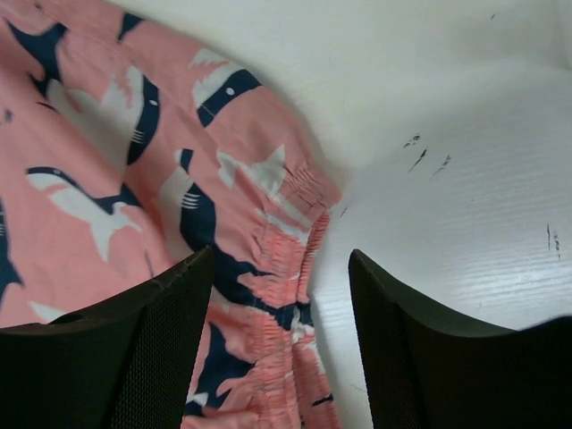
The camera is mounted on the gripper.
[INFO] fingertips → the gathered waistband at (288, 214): 4.7 cm.
